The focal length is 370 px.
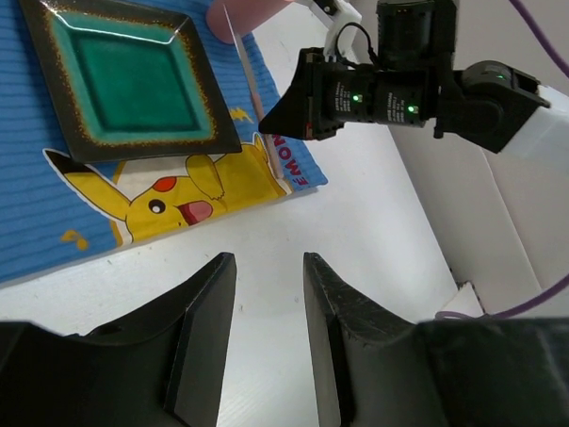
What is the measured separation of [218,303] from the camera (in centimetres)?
11.3

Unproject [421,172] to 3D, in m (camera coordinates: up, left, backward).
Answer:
(0.098, -0.325, -0.877)

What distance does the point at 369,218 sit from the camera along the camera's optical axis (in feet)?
2.213

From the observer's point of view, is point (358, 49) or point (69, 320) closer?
point (69, 320)

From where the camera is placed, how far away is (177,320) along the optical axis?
79mm

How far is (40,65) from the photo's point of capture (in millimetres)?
349

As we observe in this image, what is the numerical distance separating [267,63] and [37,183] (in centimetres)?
42.3

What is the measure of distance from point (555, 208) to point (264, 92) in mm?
605

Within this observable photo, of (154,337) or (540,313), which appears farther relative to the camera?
(540,313)

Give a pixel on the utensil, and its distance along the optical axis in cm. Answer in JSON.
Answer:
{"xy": [251, 81], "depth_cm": 53.8}

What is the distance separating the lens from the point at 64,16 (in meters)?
0.383

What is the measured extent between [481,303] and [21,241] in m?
0.885

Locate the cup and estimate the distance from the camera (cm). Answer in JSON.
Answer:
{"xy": [251, 6], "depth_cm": 49.7}

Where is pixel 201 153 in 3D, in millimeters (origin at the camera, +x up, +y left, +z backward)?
(72, 100, -443)

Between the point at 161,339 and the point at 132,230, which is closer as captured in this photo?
the point at 161,339

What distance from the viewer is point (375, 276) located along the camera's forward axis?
2.043 ft

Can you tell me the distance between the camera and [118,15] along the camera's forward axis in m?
0.427

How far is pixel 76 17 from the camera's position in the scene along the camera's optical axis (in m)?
0.393

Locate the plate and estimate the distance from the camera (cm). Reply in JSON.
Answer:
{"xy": [128, 76], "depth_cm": 41.8}

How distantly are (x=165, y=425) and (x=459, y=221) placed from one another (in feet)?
2.894
